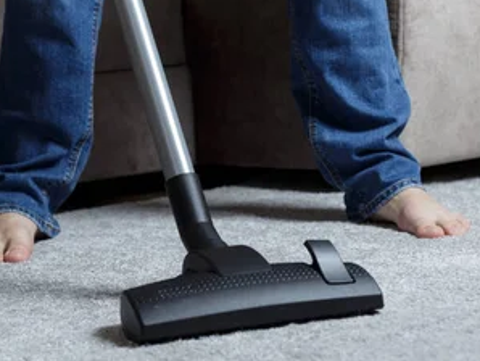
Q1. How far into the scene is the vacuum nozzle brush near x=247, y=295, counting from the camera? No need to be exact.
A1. 206 cm

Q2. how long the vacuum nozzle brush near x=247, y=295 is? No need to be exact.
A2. 28 cm

